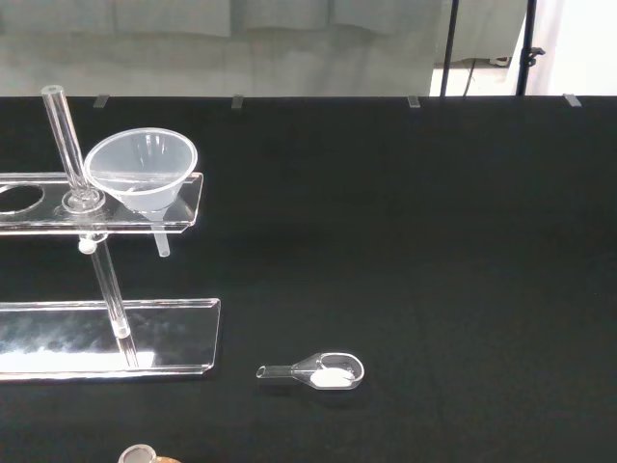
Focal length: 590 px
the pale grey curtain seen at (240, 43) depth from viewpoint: 117.5 cm
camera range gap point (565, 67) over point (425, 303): 69.1 cm
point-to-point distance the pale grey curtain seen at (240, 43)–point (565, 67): 74.9 cm
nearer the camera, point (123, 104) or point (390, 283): point (390, 283)
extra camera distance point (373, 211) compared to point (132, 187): 29.2 cm
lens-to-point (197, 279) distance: 69.9 cm
